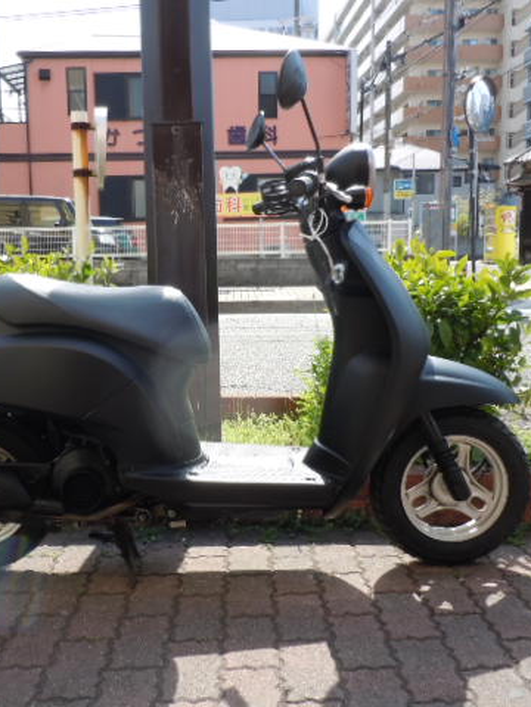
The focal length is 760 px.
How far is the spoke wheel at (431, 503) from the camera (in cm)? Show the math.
Edges: (370, 489), (530, 489)
Physical span: about 39.6 cm
Span in pixels = 530 - 370 = 160 px
Depth = focal length * physical span / span in pixels = 760 * 39.6 / 160 = 188.1 cm
